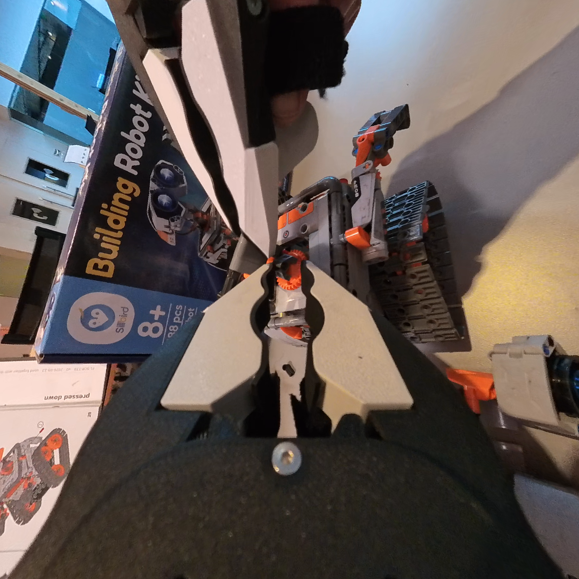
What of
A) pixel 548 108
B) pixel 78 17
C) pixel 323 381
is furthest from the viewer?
pixel 78 17

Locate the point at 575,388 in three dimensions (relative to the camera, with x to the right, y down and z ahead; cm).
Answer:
(14.1, 4.9, 12.0)

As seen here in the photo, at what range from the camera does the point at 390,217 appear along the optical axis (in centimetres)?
18.1

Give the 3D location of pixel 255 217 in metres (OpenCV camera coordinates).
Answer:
(-0.017, -0.036, 0.120)

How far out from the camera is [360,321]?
90mm

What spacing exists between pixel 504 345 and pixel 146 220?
11.44 inches

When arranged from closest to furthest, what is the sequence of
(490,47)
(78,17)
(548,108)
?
(548,108), (490,47), (78,17)

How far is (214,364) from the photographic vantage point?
73 mm

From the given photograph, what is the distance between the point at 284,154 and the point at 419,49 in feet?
0.917

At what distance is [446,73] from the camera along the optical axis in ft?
0.777

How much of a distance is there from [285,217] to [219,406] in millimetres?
146

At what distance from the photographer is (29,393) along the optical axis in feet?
0.758

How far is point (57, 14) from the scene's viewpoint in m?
4.257

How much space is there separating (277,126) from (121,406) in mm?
118

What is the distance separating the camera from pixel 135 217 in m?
0.220

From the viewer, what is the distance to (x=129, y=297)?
0.216 metres

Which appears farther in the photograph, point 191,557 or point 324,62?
point 324,62

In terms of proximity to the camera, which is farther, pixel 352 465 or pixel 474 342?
pixel 474 342

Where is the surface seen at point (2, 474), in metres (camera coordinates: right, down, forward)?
(-0.248, 0.160, 0.209)

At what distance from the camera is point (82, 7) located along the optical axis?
4420mm

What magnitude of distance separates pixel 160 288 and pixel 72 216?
92 mm

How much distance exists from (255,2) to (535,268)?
0.699 feet

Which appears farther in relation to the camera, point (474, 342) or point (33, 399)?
point (33, 399)
